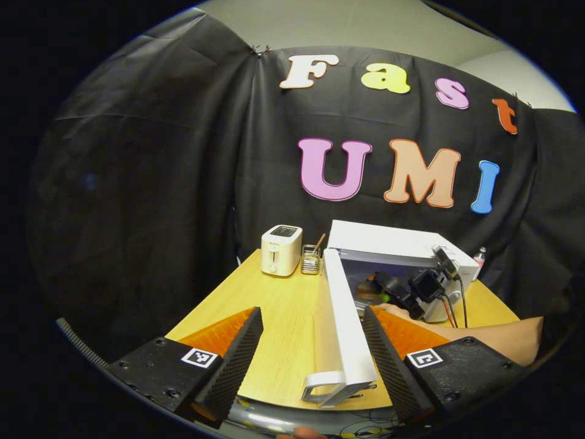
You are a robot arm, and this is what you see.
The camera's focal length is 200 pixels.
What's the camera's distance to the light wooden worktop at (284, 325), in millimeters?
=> 429 mm.
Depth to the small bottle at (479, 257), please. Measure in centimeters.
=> 53.0 cm.
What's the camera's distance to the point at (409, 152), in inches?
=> 25.6 in.
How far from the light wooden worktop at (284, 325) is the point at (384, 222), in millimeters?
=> 589 mm.
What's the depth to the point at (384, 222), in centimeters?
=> 74.6 cm.
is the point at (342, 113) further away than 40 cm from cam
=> Yep.
